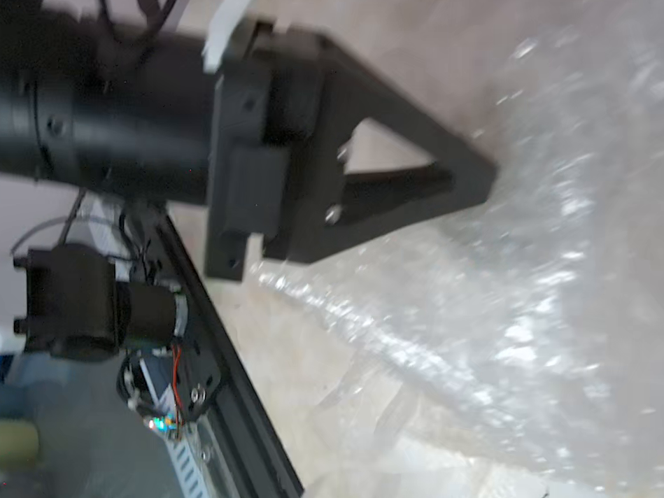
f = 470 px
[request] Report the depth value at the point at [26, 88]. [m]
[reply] 0.149 m
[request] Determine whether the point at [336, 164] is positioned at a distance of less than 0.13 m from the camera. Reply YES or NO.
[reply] NO
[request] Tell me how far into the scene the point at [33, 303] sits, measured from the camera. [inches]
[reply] 13.7 in
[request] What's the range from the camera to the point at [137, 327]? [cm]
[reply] 40.5 cm
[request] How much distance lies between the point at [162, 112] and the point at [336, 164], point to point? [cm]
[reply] 6.0 cm
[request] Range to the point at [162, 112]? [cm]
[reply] 15.8 cm
